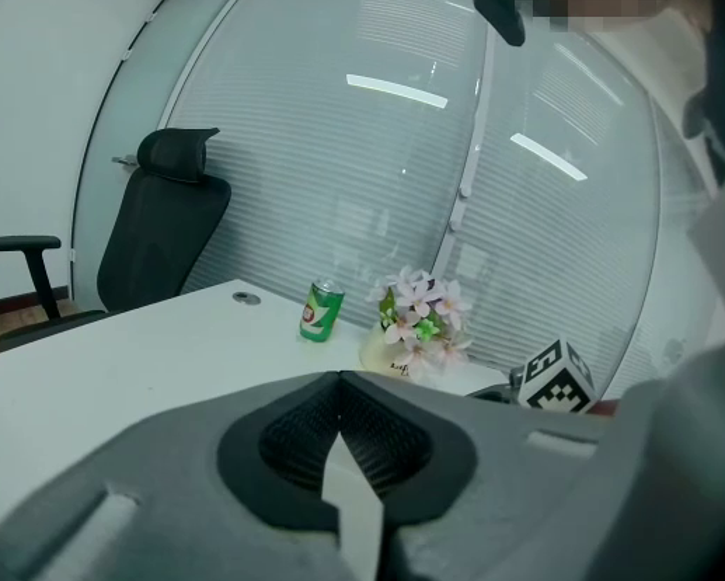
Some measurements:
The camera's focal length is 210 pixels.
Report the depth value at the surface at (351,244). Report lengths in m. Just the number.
0.582
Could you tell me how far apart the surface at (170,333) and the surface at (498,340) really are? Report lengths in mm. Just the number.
815
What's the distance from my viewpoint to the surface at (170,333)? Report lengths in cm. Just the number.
24.2
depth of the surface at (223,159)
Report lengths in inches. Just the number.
20.8
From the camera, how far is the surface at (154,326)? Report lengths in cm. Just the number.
23.5
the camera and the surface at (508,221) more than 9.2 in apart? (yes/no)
Yes
